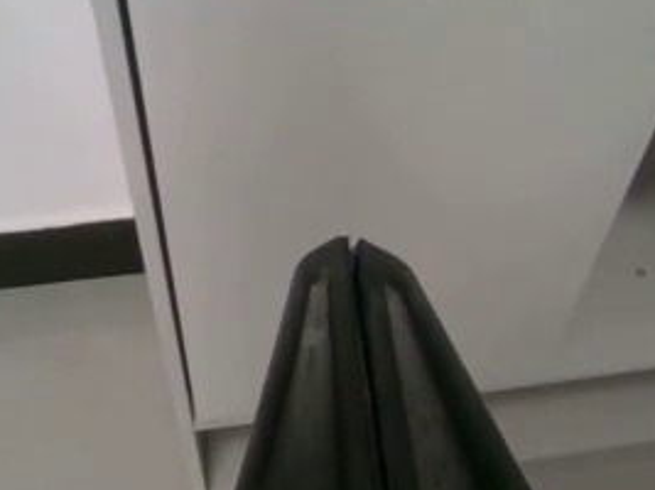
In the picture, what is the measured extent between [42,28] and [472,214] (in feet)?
1.107

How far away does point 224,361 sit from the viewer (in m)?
0.448

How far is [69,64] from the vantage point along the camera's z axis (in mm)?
582

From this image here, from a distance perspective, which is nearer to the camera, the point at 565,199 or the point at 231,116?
the point at 231,116

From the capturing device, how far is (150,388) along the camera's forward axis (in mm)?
661

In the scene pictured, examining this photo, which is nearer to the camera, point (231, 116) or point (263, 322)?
point (231, 116)

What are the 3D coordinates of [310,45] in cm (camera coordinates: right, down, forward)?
(-0.7, -7.6, 31.6)

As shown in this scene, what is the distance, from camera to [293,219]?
380 mm

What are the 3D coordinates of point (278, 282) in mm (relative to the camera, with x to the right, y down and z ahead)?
(-26, 19, 409)

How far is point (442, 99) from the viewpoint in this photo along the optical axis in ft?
1.149

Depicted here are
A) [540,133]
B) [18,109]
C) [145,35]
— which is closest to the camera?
[145,35]

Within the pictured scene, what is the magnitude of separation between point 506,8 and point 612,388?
0.443 m

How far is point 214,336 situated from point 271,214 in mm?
90

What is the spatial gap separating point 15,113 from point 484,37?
1.315 ft

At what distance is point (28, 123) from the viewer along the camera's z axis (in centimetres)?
60.9

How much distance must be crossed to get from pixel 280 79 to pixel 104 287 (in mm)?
440

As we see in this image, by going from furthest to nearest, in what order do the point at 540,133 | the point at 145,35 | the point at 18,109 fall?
the point at 18,109, the point at 540,133, the point at 145,35

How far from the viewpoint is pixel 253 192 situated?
14.26 inches

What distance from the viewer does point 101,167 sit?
2.132 feet

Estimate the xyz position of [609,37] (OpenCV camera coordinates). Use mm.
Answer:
(115, -85, 345)

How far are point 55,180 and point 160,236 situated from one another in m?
0.319

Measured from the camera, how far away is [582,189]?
16.16 inches

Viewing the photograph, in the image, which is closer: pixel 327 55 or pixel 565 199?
pixel 327 55
